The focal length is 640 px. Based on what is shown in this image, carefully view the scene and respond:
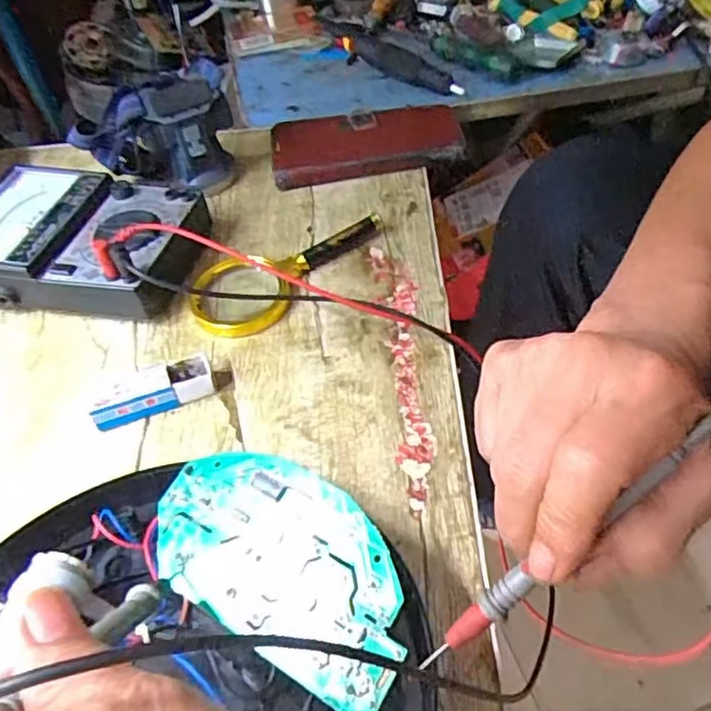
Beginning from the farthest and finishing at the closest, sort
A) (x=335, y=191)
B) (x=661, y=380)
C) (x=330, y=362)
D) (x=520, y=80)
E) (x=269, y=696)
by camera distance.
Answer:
(x=520, y=80) → (x=335, y=191) → (x=330, y=362) → (x=269, y=696) → (x=661, y=380)

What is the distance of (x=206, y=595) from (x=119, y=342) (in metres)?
0.214

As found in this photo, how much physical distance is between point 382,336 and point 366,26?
506mm

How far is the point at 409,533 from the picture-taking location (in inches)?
13.23

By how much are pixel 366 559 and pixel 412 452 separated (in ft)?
0.321

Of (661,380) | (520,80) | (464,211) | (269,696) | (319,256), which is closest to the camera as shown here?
(661,380)

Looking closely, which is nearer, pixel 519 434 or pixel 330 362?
pixel 519 434

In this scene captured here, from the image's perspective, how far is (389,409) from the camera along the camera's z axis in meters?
0.386

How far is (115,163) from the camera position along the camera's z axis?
536 millimetres

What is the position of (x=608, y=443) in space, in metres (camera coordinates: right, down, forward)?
(0.083, 0.029, 0.204)

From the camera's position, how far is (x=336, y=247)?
47.0 cm

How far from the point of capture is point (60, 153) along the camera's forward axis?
626 millimetres

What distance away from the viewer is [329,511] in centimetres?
29.3

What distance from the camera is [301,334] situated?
43.3cm

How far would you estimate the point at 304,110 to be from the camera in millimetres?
642

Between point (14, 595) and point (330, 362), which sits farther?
point (330, 362)

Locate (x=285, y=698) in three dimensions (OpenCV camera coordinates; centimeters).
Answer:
(-2.9, 14.4, 27.5)

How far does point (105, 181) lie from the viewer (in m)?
0.497

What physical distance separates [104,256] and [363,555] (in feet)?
0.848

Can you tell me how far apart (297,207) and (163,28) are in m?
0.640

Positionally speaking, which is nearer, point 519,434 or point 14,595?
point 519,434

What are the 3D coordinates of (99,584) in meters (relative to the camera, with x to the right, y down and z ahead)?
(-0.125, 0.112, 0.324)

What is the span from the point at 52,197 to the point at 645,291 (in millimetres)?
432
